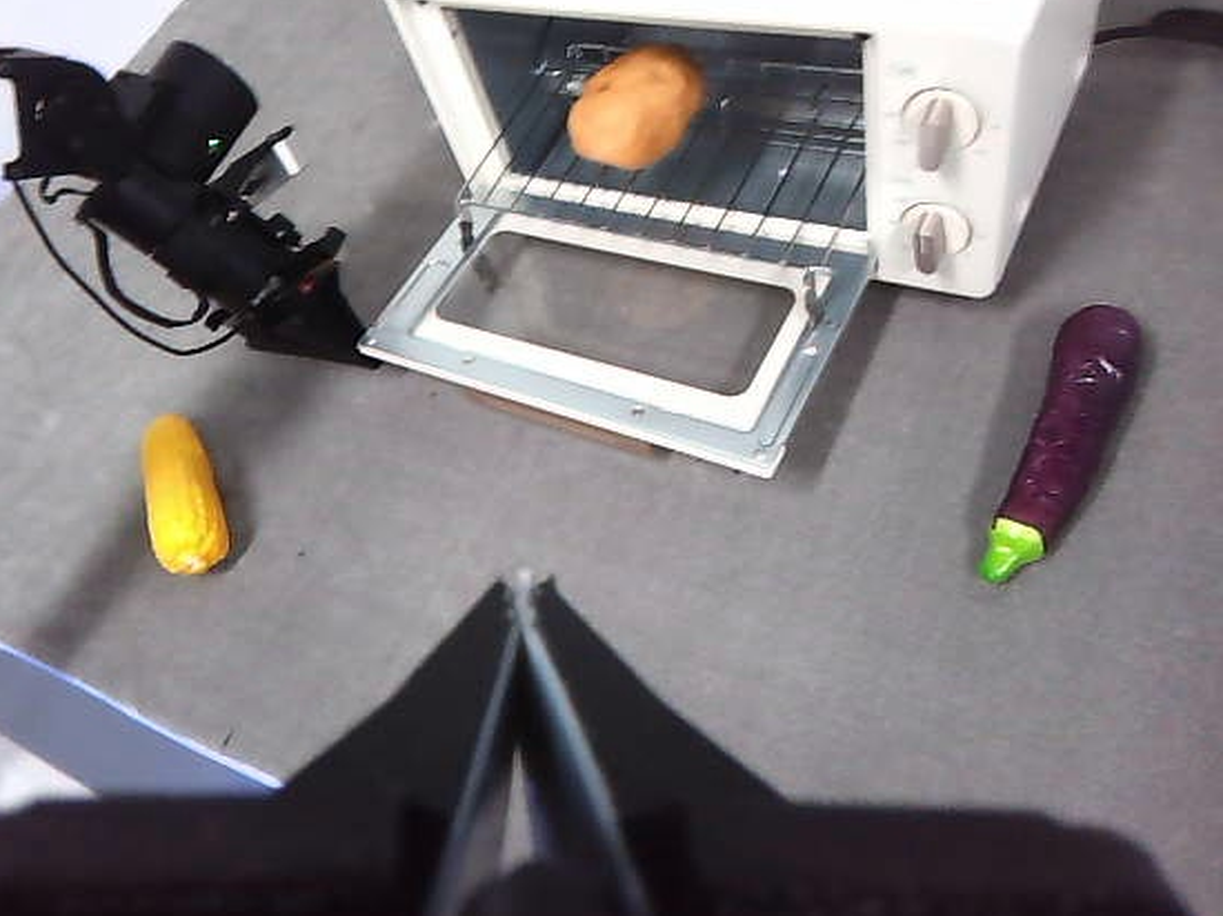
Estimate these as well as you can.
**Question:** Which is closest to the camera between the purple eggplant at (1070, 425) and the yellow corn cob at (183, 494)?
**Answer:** The purple eggplant

